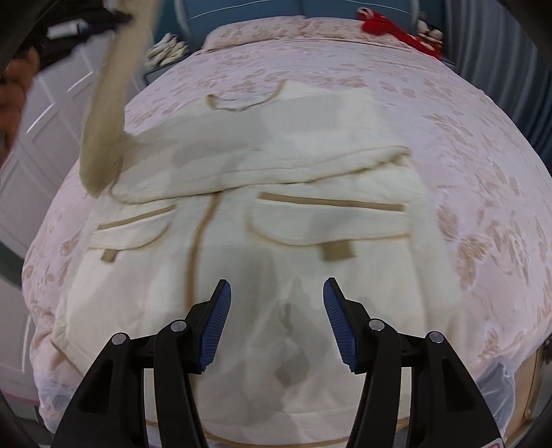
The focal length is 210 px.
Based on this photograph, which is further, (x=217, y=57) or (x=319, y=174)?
(x=217, y=57)

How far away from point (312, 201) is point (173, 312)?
17.7 centimetres

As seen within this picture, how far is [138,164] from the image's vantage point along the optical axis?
12.18 inches

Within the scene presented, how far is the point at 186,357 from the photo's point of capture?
0.060 m

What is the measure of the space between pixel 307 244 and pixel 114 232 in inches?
10.05

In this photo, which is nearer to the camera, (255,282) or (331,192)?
(255,282)

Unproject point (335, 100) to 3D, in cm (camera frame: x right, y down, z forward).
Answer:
(10.3, -23.2, 31.7)

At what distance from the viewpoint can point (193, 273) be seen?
18.9 centimetres

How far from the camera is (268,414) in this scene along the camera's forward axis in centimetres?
12.4

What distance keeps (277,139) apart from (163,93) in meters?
0.661

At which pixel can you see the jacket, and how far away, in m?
(241, 213), 0.222 m

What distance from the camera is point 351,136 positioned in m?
0.259

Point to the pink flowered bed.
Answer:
[483,155]

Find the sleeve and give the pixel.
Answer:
(110,113)

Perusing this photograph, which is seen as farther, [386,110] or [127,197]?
[386,110]

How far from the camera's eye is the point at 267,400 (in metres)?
0.129

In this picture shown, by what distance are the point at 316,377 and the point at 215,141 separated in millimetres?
336

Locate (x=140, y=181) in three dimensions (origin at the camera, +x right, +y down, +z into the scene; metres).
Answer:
(-0.219, -0.079, 0.284)

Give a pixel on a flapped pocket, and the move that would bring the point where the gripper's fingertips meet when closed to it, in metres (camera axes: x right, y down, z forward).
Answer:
[328, 220], offset (0.047, -0.047, 0.071)

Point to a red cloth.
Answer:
[389,25]

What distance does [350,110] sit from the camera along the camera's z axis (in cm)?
29.4

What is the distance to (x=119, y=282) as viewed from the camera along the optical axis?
0.616 ft
